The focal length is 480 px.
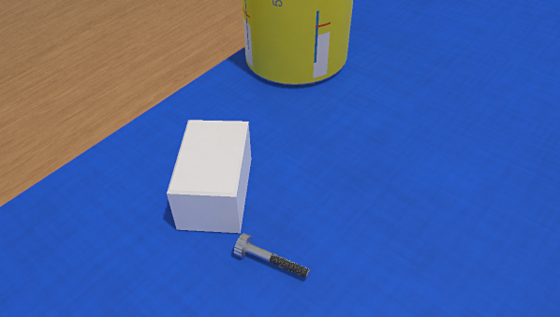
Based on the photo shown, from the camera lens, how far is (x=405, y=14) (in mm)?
405

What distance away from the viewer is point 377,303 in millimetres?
221

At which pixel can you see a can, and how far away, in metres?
(297, 17), 0.298 metres

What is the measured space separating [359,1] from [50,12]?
5.555 ft

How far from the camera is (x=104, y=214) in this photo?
0.848ft

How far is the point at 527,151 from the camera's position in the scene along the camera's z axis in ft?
0.954

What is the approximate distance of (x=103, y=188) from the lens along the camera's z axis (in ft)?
0.894

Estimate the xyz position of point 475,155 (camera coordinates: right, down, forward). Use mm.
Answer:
(112, -1, 289)

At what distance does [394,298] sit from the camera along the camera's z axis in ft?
0.731

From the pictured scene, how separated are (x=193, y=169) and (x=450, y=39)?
23.9 centimetres

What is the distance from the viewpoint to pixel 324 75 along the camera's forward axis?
334mm

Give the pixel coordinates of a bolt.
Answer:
(267, 255)

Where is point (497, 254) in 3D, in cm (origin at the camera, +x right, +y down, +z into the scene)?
(10.5, 4.7, 24.0)

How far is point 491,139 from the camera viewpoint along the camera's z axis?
29.8cm

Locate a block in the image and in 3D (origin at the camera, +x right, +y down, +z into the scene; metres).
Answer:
(211,177), at (-0.034, 0.009, 0.234)
